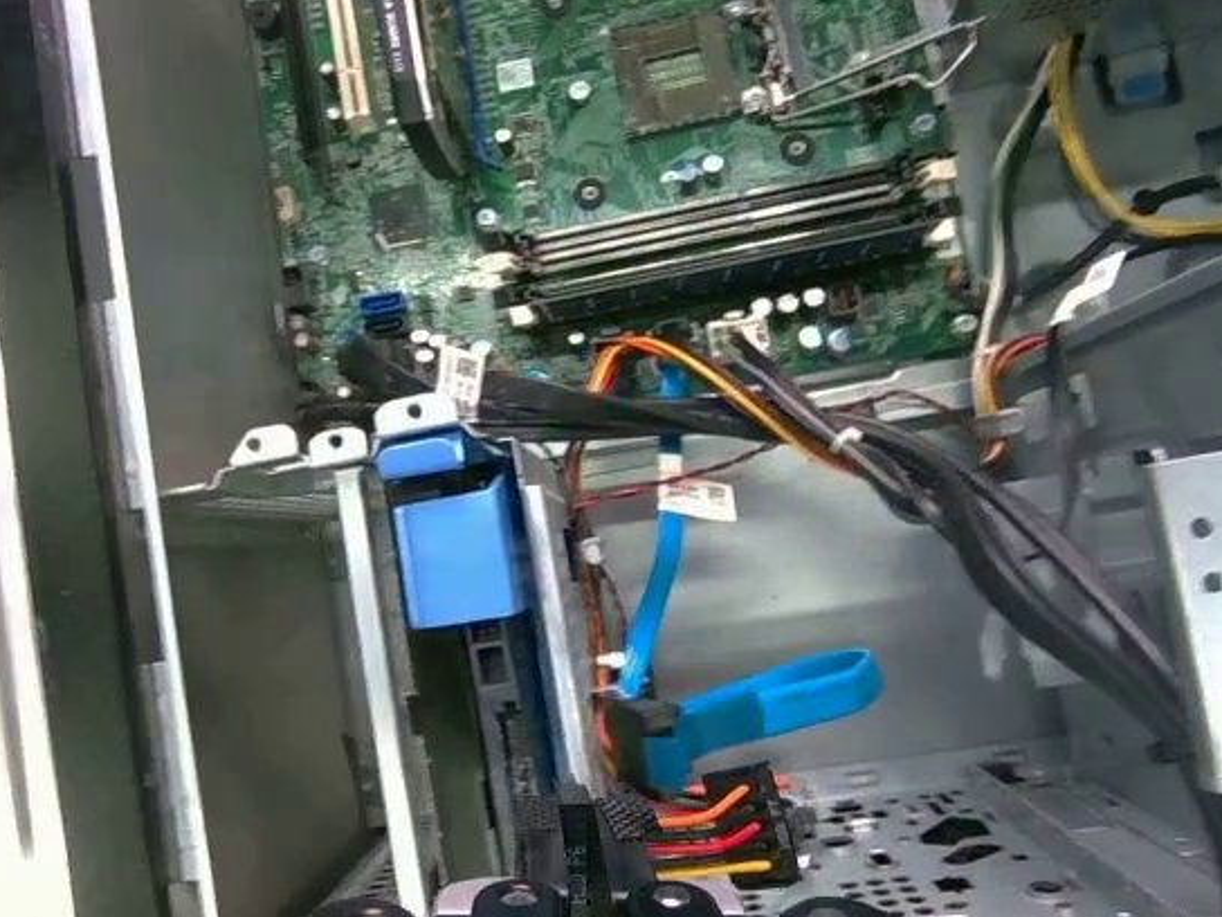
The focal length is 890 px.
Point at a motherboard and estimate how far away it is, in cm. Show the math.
Pixel: (544, 149)
Edges: (271, 171), (952, 160)
Size in the image = √((952 - 271)² + (171 - 160)²) = 681 px
Physical size ≈ 24.8 cm
Distance from the camera = focal length × physical size / size in the image = 890 × 24.8 / 681 = 32.4 cm
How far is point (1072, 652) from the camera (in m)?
0.198
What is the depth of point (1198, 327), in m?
0.196
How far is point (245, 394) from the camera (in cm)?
27.5
